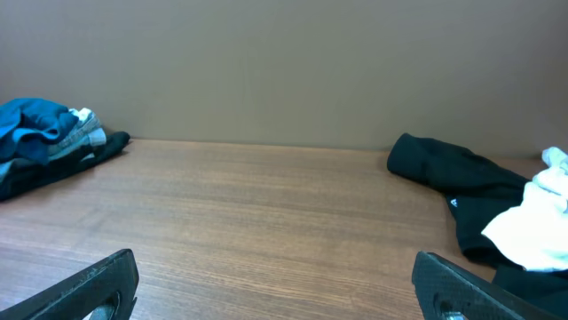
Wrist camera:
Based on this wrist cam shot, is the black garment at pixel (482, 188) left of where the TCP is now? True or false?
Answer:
False
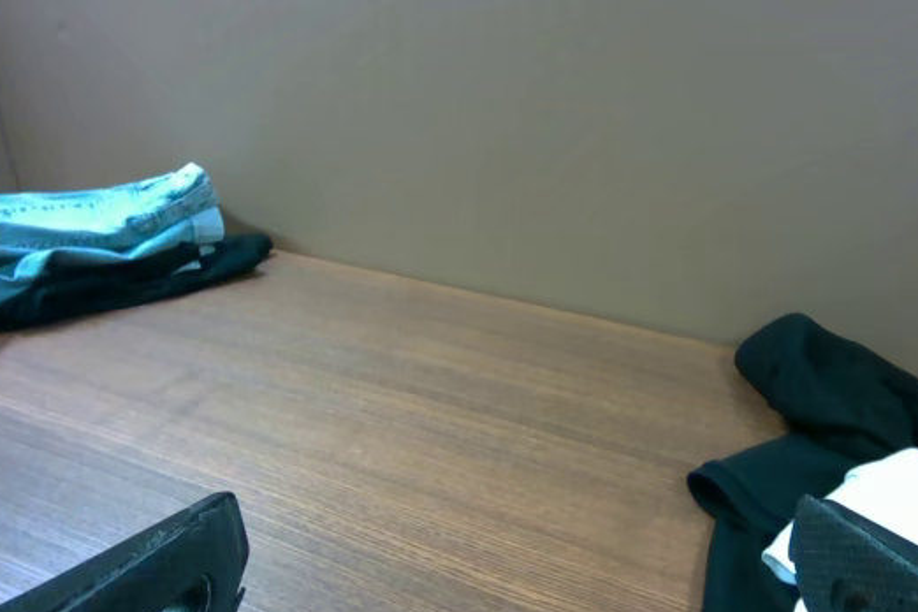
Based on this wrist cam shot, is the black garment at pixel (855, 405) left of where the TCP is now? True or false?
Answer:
False
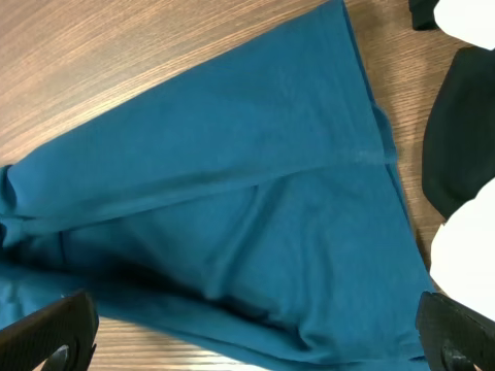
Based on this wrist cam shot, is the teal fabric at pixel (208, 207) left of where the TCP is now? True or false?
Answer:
True
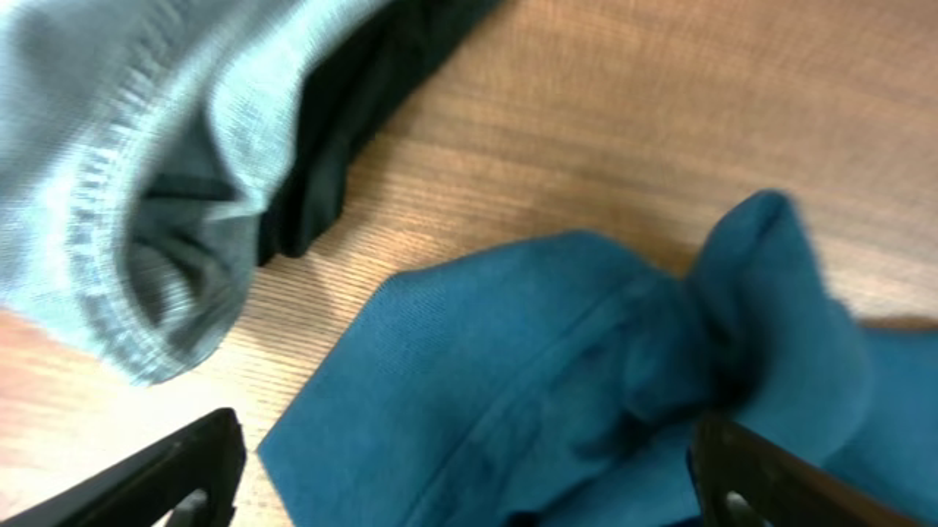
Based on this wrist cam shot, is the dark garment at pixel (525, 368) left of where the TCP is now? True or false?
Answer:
False
